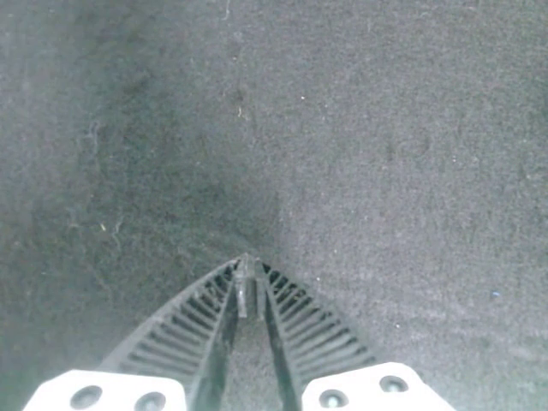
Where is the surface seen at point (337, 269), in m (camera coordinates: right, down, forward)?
(0.025, 0.026, 0.143)

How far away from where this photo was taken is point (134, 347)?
0.285ft

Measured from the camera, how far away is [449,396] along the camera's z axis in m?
0.137

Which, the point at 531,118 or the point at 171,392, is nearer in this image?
the point at 171,392

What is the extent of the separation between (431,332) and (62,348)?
0.133 meters

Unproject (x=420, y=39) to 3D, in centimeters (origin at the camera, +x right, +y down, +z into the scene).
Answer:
(6.1, -6.4, 15.7)

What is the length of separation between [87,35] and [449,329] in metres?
0.179

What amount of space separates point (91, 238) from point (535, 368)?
0.169m

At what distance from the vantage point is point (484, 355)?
5.50 inches

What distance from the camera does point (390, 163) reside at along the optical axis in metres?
0.149

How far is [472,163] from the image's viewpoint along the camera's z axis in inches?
5.90

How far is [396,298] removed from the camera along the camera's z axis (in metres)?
0.142

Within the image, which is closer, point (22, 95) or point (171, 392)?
point (171, 392)

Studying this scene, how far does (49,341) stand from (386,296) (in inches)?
4.84

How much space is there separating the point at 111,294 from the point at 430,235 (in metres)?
0.119

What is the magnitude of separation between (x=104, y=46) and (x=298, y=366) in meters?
0.141

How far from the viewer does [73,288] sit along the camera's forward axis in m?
0.143

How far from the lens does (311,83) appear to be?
154 millimetres

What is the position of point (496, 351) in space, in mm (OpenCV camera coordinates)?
(81, 55, 140)

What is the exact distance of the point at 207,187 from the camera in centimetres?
14.8
